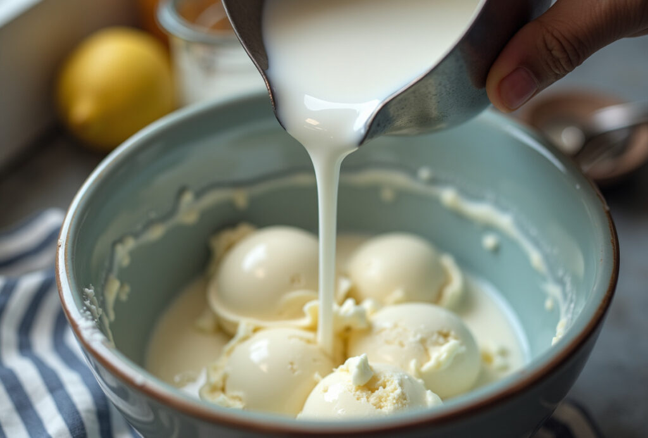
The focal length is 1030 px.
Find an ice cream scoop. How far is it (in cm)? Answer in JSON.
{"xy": [366, 392], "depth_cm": 36.8}
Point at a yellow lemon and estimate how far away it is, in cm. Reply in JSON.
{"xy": [114, 87], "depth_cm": 52.3}
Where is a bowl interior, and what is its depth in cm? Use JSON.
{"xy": [271, 150], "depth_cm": 46.0}
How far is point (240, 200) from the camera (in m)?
0.47
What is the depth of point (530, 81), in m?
0.36
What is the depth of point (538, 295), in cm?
42.7
